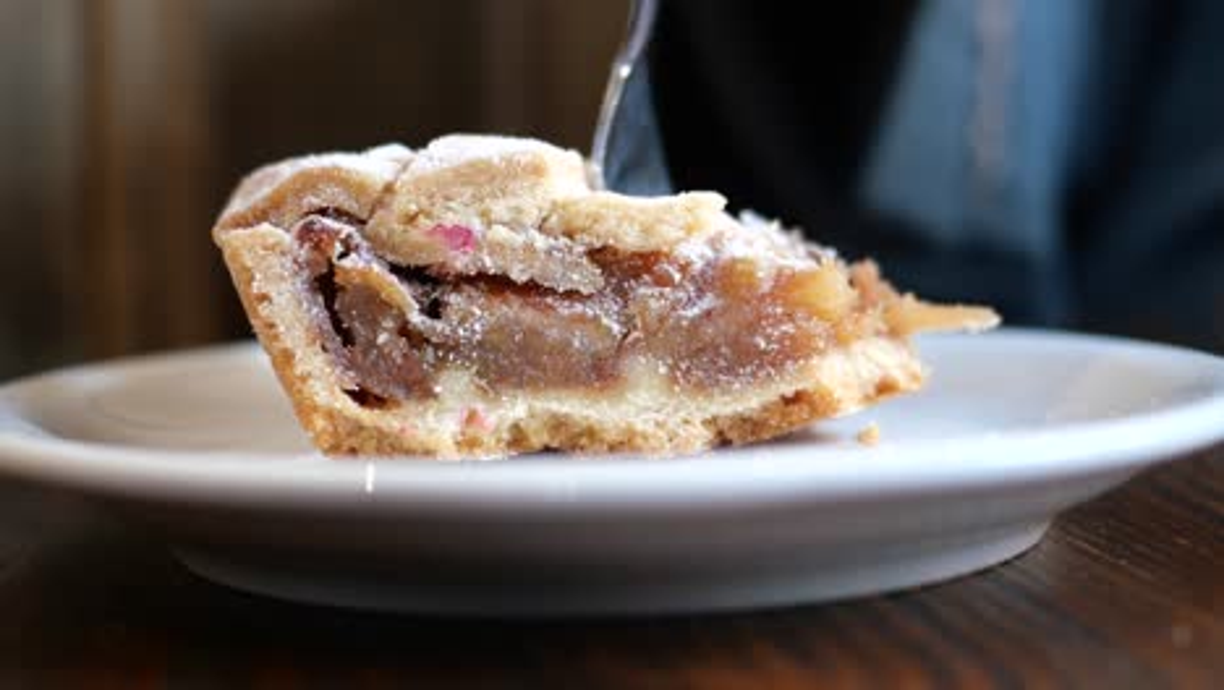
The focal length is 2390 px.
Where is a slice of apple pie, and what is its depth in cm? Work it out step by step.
Position in the image: (550, 309)
Opposite edges: (231, 267), (989, 325)
Size in pixels = sqrt((989 - 231)^2 + (325 - 267)^2) = 760 px
True size: about 12.0 cm
Distance = focal length * true size / size in pixels = 2390 * 12.0 / 760 = 37.7 cm
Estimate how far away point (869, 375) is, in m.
0.40
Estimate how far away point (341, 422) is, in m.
0.38
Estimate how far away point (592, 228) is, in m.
0.37
